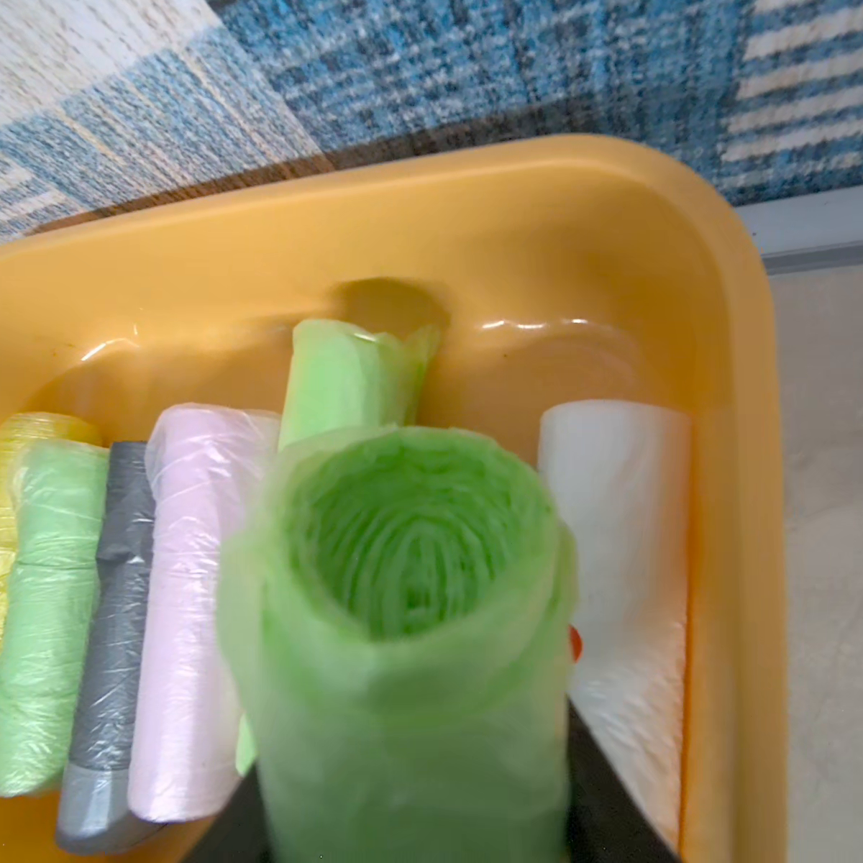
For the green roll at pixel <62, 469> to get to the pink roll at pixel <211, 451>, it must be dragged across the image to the right.
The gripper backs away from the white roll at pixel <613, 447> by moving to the left.
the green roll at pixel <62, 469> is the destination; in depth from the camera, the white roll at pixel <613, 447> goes farther
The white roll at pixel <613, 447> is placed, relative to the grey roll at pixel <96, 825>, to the right in this shot.
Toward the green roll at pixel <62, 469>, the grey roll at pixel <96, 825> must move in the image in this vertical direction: up.
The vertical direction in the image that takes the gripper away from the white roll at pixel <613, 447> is down.
